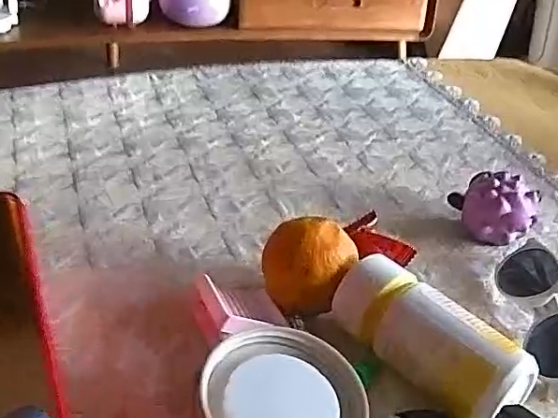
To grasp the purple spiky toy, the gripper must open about 2.0 inches.
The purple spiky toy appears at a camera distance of 17.2 inches.
